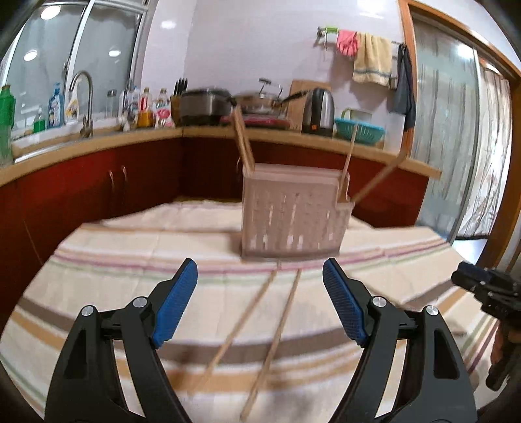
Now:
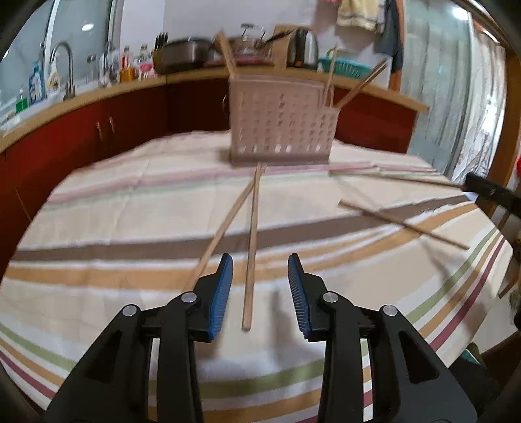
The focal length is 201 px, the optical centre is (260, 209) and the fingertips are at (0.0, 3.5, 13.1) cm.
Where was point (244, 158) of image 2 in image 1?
[255, 253]
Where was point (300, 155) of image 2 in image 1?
[310, 252]
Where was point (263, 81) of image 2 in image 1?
[278, 177]
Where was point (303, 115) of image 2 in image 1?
[317, 213]
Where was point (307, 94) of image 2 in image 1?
[322, 192]
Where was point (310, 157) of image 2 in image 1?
[320, 252]
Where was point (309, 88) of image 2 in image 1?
[325, 186]
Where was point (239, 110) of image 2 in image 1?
[252, 208]
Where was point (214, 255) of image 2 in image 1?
[221, 363]
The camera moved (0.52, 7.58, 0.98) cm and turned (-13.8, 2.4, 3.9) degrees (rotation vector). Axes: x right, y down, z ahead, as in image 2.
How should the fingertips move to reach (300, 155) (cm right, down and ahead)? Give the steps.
Match in image 1: (310, 252)
Lens distortion: too large to triangulate
Estimated depth ≈ 32.5 cm
Right of the camera ≈ 6.7 cm
Down from the camera ≈ -9.3 cm
From the fingertips = (right, down, depth) - fingertips = (6.7, -9.3, 32.5) - (0.0, 3.5, 13.1) = (6.7, -12.8, 19.4) cm
Between the fingers? no
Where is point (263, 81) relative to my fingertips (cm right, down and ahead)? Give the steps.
Match in image 1: (278, 177)
Lens distortion: too large to triangulate
Estimated depth ≈ 23.6 cm
Right of the camera ≈ 0.4 cm
Down from the camera ≈ -17.8 cm
From the fingertips = (right, down, depth) - fingertips = (0.4, -17.8, 23.6) - (0.0, 3.5, 13.1) = (0.4, -21.3, 10.5) cm
Between the fingers? no
